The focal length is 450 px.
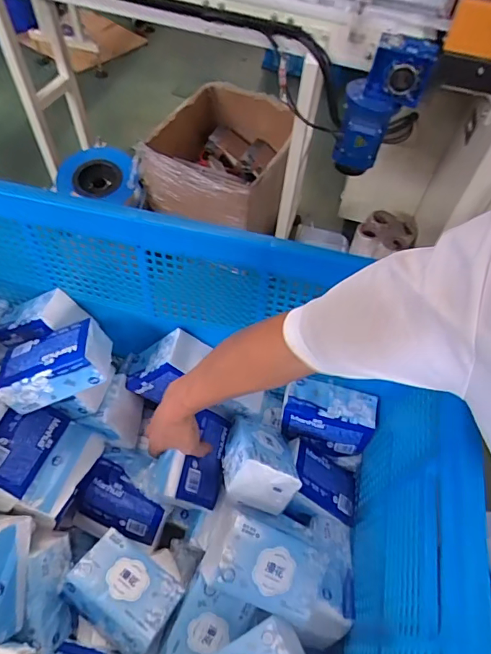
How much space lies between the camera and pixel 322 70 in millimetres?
1358

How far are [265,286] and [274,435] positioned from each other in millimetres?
274

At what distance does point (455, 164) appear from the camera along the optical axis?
61.82 inches

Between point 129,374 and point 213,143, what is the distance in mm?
1814

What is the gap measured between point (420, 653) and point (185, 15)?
1.701 metres

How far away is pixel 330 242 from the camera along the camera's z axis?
2375 mm

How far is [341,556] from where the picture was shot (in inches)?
25.44

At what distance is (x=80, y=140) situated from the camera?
96.16 inches

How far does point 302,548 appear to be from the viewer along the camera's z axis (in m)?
0.583

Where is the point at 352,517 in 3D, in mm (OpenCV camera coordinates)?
(169, 302, 711)

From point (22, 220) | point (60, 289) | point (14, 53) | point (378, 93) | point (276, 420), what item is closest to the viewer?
point (22, 220)

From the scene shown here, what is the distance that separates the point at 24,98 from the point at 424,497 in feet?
7.400

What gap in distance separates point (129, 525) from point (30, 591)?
0.504ft

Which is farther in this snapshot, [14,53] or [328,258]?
[14,53]

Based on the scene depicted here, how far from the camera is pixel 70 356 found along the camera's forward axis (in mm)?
604

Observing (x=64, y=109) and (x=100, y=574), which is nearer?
(x=100, y=574)

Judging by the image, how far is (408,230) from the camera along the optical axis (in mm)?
1925

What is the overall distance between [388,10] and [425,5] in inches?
5.82

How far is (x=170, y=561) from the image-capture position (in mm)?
704

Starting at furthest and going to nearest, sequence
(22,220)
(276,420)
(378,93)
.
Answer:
(378,93) > (276,420) > (22,220)

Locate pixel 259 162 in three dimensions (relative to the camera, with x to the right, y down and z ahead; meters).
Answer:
(0.071, -0.827, 2.252)

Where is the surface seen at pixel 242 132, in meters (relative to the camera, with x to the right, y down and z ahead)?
(-0.017, -1.040, 2.401)

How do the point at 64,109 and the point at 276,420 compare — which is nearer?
the point at 276,420
